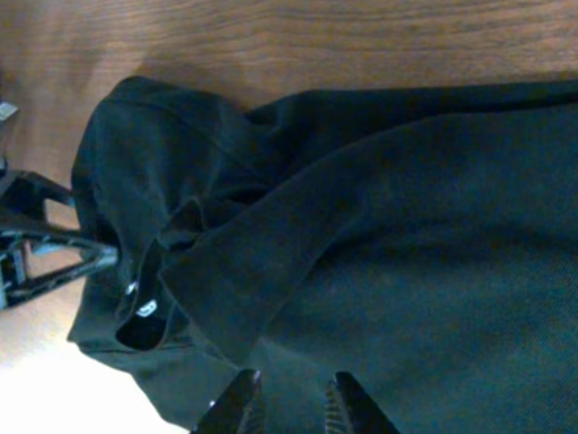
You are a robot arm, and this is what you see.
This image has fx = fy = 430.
(1) Estimate the distance from the fingertips to the black garment at (442, 241).
1) 4.7 inches 2) 7.8 inches 3) 21.7 inches 4) 13.0 inches
Solution: 1
